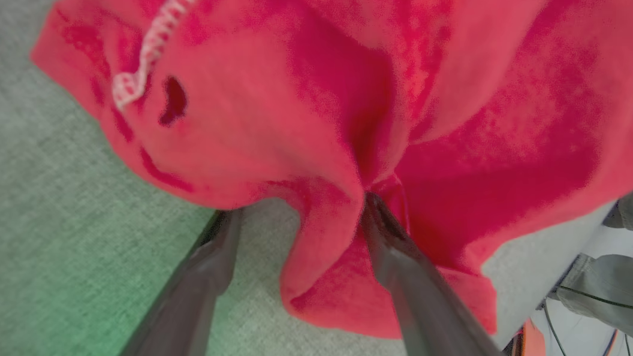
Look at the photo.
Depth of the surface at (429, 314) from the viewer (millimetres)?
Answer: About 66mm.
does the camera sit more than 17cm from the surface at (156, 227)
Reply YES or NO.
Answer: NO.
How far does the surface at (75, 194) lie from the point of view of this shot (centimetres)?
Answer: Depth: 7.7cm.
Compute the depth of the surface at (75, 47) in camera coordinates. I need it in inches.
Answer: Looks like 2.6in.
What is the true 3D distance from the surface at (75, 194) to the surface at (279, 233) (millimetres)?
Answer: About 60mm.
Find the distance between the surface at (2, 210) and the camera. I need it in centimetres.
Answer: It's about 7.2cm away.
